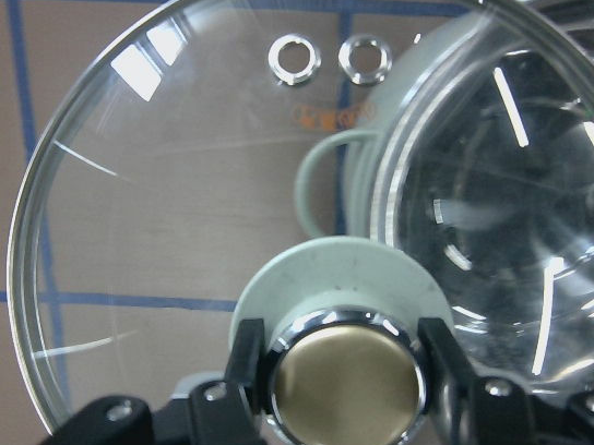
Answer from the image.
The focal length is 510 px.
Prompt: Quick one: the surface at (x=533, y=44) nearer the lens than the surface at (x=195, y=194)? Return a boolean.
Response: true

Prompt: How far away from the viewer does the surface at (x=384, y=235) sit? (Unit: centimeters) Say it as you would aloud.
Response: twenty-four centimetres

Prompt: Can you tell if the surface at (x=577, y=406) is closer to the camera than the surface at (x=399, y=161)? Return a boolean.
Response: true

